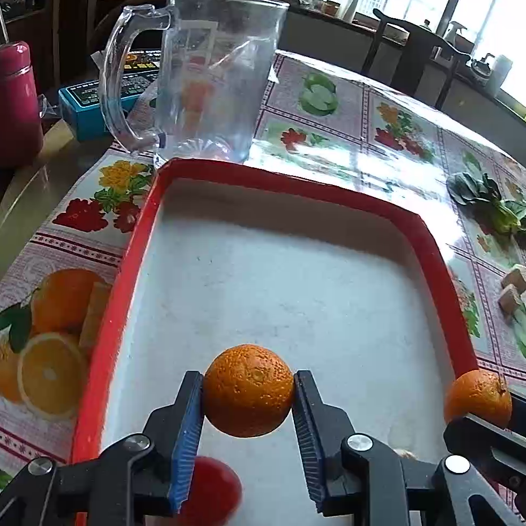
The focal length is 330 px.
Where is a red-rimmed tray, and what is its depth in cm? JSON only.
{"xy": [435, 249], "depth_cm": 21.9}
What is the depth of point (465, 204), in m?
0.327
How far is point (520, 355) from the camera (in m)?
0.218
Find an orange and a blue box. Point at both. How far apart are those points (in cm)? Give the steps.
Orange: at (248, 391), depth ≈ 10.4 cm
Blue box: at (86, 104), depth ≈ 24.2 cm
Gap across the image ≈ 25.5 cm
Depth gap = 24.2 - 10.4 = 13.8 cm
Straight-line distance = sqrt(gap across the image^2 + depth gap^2) = sqrt(25.5^2 + 13.8^2) = 29.0 cm
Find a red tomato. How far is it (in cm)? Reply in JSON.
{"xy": [214, 492], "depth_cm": 10.7}
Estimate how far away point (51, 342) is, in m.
0.153
